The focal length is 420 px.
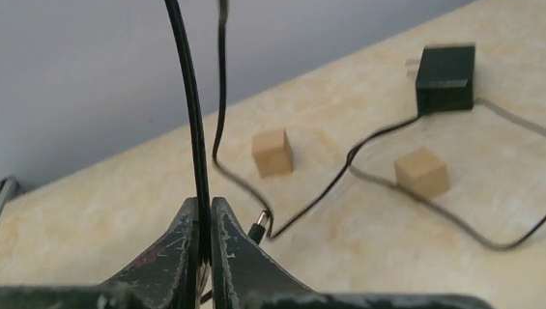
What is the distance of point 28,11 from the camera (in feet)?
1.482

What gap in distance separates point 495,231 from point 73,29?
18.54 inches

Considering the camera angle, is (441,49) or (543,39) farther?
(543,39)

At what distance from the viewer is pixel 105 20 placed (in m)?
0.483

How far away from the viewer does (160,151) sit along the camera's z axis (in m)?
0.482

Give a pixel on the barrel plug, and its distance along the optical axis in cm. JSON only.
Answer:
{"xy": [260, 227], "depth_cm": 33.1}

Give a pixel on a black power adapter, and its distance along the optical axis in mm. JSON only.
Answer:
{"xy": [445, 78], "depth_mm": 373}

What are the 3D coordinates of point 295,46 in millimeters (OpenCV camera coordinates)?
(28, -146, 572)

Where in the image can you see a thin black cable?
(183, 59)

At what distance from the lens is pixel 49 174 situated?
55.5 cm

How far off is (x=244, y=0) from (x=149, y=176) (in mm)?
252

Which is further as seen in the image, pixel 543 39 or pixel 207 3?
pixel 207 3

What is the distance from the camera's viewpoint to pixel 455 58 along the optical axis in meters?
0.393

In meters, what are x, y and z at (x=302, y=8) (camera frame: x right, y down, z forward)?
(0.037, -0.191, 0.550)

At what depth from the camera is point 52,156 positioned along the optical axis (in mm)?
545

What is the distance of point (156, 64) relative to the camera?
0.526 m

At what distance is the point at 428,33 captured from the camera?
517mm

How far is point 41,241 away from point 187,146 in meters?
0.185
